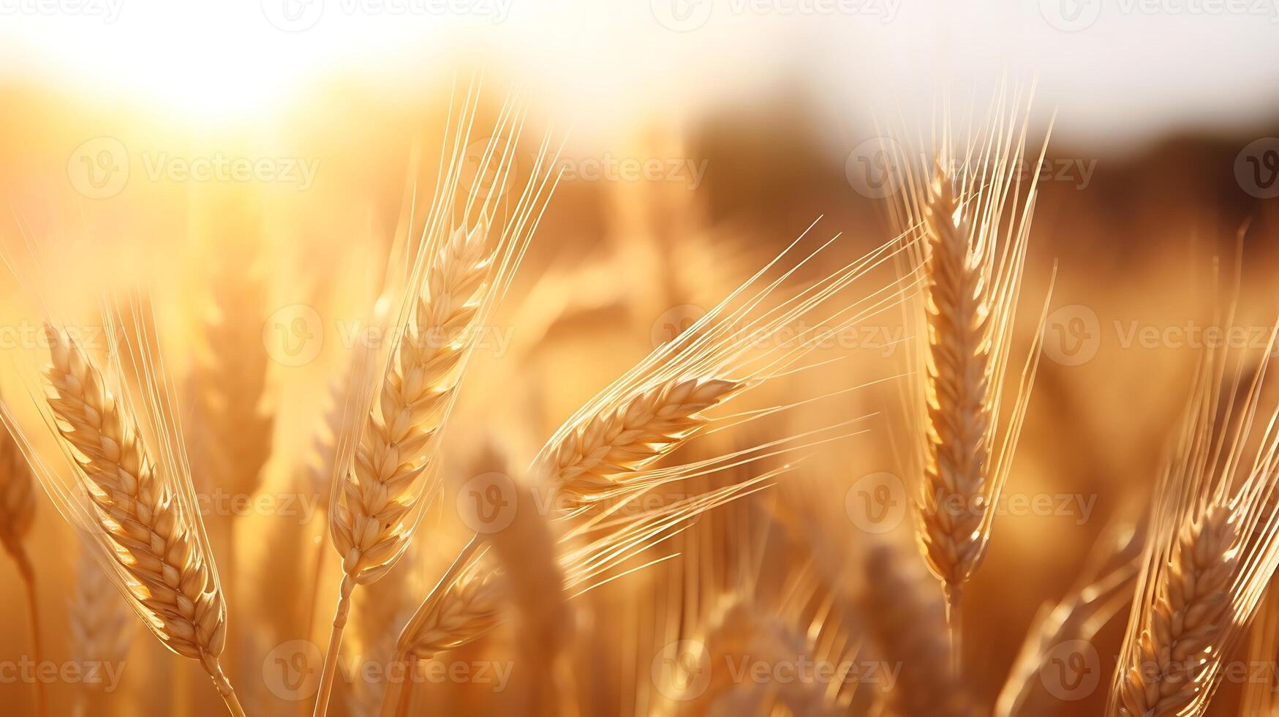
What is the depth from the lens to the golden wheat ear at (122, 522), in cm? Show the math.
Opposite edges: (45, 323), (243, 716)
Actual size parallel to the image plane ≈ 9.6 cm
Size in pixels = sqrt((243 - 45)^2 + (716 - 323)^2) = 440 px
Focal length ≈ 2900 px
Distance = focal length * actual size / size in pixels = 2900 * 9.6 / 440 = 63.3 cm
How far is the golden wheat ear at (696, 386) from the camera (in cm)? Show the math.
Opposite edges: (554, 507), (901, 235)
Actual size parallel to the image plane ≈ 10.2 cm
Size in pixels = sqrt((901 - 554)^2 + (507 - 235)^2) = 441 px
Distance = focal length * actual size / size in pixels = 2900 * 10.2 / 441 = 67.1 cm
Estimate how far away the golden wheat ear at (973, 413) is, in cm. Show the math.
Opposite edges: (941, 127), (955, 666)
Actual size parallel to the image plane ≈ 12.1 cm
Size in pixels = sqrt((955 - 941)^2 + (666 - 127)^2) = 539 px
Distance = focal length * actual size / size in pixels = 2900 * 12.1 / 539 = 65.1 cm
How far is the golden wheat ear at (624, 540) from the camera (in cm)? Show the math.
Opposite edges: (382, 709), (783, 469)
Actual size parallel to the image plane ≈ 10.5 cm
Size in pixels = sqrt((783 - 382)^2 + (709 - 469)^2) = 467 px
Distance = focal length * actual size / size in pixels = 2900 * 10.5 / 467 = 65.2 cm
